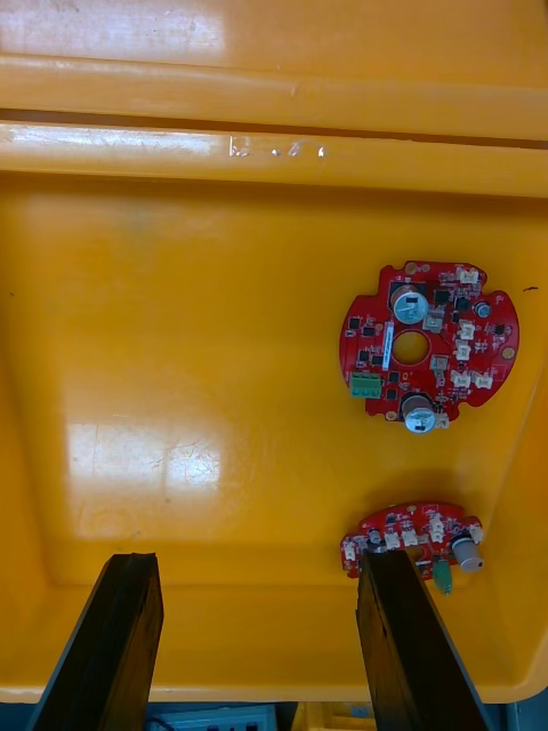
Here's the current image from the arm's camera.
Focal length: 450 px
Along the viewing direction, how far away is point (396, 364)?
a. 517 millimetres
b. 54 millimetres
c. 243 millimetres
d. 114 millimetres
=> c
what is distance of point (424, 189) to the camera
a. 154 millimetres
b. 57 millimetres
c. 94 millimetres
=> a
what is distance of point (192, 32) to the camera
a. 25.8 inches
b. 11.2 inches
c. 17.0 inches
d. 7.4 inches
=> d
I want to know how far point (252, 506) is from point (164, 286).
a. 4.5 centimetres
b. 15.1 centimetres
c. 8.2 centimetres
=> b
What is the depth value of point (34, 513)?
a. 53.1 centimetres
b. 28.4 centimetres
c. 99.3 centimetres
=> b
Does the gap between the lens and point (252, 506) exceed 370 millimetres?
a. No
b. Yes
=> a
